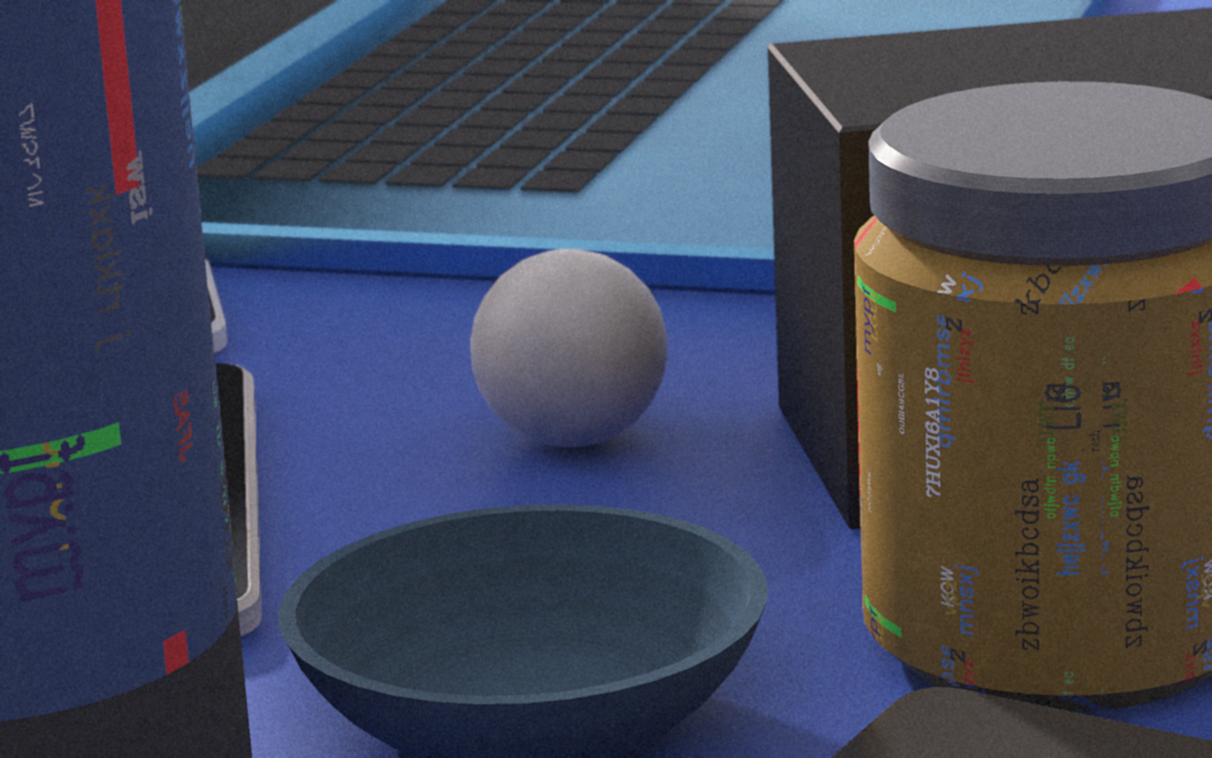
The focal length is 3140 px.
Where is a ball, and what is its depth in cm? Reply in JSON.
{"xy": [569, 348], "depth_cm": 65.3}
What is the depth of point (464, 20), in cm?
100.7
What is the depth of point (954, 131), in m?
0.542
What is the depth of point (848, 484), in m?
0.623
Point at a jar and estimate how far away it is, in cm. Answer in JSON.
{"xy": [1040, 391], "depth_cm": 52.0}
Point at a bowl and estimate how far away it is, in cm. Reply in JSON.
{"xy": [525, 629], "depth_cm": 57.4}
